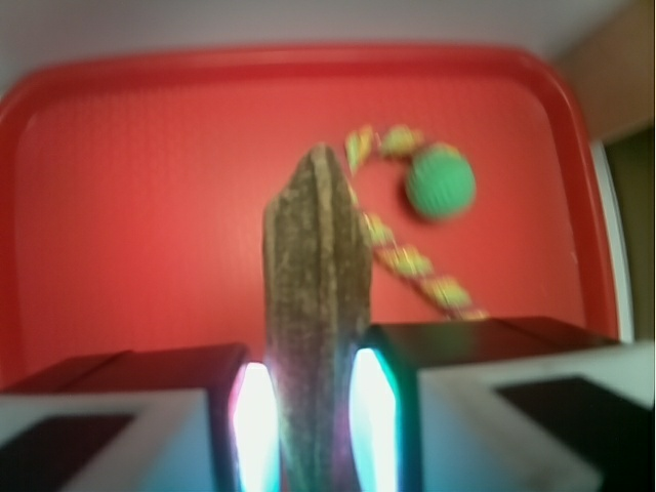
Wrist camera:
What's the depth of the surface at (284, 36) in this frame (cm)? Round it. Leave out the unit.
21
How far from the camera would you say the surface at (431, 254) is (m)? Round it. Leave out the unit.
0.23
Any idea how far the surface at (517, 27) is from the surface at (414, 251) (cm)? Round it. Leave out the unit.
17
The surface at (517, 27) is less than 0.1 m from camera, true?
no
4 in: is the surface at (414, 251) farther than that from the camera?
yes
